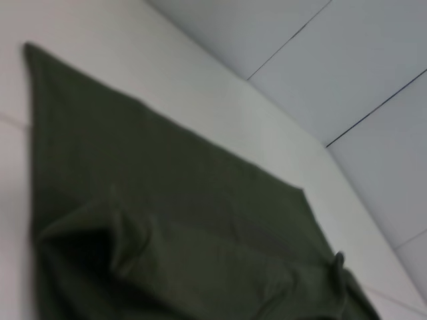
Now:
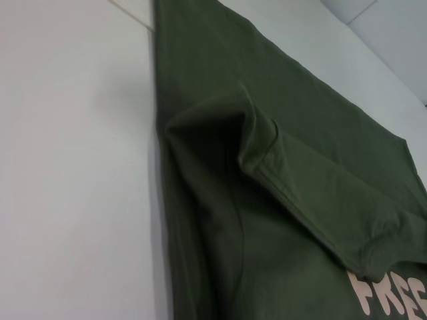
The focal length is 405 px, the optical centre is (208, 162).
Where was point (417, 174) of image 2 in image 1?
[315, 221]
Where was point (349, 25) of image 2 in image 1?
[248, 80]
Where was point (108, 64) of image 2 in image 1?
out of view
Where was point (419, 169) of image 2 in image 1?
[318, 214]
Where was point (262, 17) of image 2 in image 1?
[157, 89]
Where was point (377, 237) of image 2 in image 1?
[272, 298]
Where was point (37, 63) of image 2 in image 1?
out of view
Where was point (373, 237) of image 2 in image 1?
[267, 299]
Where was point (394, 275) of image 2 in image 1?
out of view
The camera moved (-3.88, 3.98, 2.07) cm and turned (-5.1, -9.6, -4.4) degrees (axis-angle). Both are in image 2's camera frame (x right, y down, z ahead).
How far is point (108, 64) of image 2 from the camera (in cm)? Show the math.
Match in image 1: out of view, so can't triangulate
Estimated depth ~ 27.0 cm
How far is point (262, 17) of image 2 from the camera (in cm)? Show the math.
Match in image 1: (157, 89)
Lens distortion: small
Corrected for the turn = (157, 89) rotated by (5.1, 9.6, 4.4) degrees = (232, 50)
Disparity in y = 50 - 17 = 33 px
Pixels from centre = 50 - 162 = -112 px
Depth = (focal length * move down - pixels from centre * move ahead) / disparity = (405 * 3.98 - (-112) * 2.07) / 33 = (1611.9 - (-231.84)) / 33 = 1843.74 / 33 = 55.9 cm
